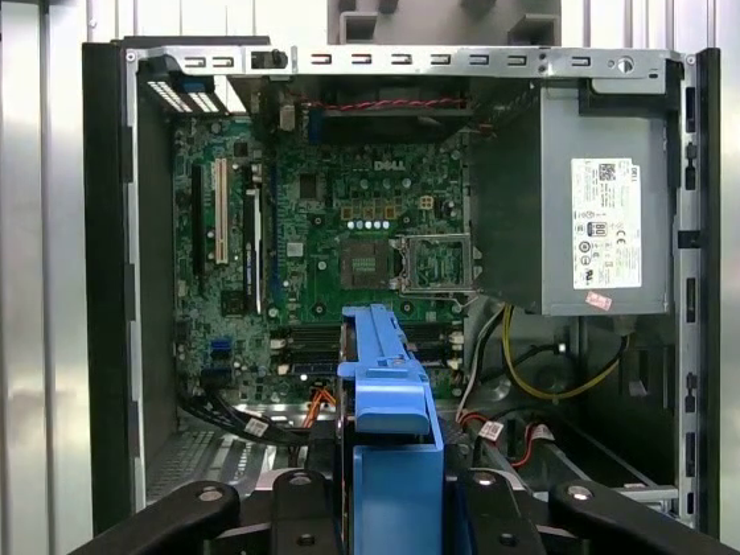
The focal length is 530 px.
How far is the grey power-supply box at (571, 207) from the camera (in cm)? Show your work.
Real size ≈ 13.7 cm
Opposite edges: (571, 85), (571, 315)
Apparent size = 315 - 85 = 230 px
Distance from the camera = focal length · real size / apparent size = 530 · 13.7 / 230 = 31.6 cm
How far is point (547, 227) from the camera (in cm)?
31.1
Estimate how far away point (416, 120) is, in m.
0.327
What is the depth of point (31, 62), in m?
0.449
